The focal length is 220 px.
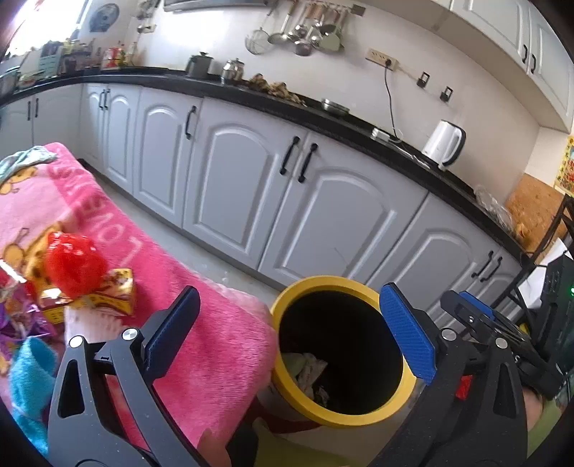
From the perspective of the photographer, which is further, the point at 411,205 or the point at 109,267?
the point at 411,205

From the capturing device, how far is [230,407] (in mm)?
138

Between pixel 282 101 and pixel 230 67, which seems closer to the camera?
pixel 282 101

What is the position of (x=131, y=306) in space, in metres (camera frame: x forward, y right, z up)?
(0.158, -0.144, -0.072)

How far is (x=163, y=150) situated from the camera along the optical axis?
30.93 inches

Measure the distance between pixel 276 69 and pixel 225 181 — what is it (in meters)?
0.757

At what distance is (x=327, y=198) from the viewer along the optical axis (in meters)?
0.664

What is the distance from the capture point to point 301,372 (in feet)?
1.438

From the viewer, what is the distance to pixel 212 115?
0.651 m

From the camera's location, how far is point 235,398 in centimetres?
14.7

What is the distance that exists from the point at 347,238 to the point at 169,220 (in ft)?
2.648

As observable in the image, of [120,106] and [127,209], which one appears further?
[127,209]

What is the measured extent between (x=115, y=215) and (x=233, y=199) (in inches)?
20.92

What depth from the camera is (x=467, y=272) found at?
23.43 inches

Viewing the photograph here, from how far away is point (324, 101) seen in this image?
2.884 ft

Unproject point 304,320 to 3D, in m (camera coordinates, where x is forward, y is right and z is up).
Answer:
(0.417, 0.034, -0.186)

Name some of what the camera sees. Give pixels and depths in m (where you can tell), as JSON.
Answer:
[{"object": "yellow bin", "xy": [337, 352], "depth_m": 0.453}, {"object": "pink blanket", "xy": [201, 323]}, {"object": "red wrapper", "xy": [74, 264]}]

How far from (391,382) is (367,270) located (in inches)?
18.76
